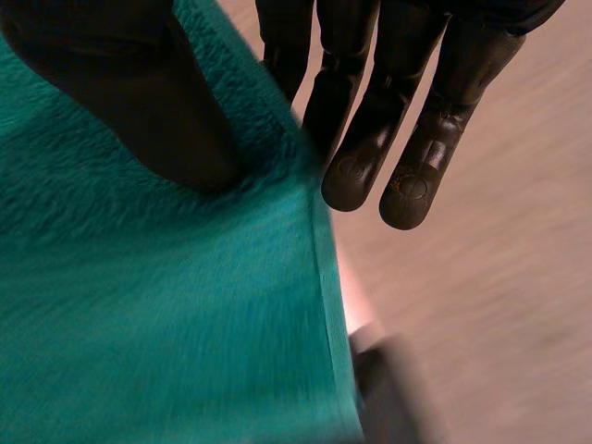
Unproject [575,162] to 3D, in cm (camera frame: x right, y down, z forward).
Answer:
(37.8, -7.6, 48.1)

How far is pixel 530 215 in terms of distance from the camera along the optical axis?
19.52 inches

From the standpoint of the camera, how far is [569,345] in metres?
0.500

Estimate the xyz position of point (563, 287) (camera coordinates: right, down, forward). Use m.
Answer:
(0.372, 0.094, 0.495)

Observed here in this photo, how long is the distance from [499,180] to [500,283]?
5.68 inches

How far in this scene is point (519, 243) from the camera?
1.651 feet

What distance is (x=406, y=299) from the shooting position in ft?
1.762

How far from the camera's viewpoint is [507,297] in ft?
1.672

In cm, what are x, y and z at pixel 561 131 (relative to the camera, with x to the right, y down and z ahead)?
(35.8, -11.6, 48.1)

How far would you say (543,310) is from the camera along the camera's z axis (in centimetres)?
50.2

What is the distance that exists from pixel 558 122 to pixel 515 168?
78mm

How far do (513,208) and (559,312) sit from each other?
156 millimetres

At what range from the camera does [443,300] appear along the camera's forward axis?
524 millimetres

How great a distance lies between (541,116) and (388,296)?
0.323 m

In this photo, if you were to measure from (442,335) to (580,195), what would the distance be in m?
0.266

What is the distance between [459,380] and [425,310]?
4.66 inches

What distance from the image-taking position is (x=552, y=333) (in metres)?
0.503

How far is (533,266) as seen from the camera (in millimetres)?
500
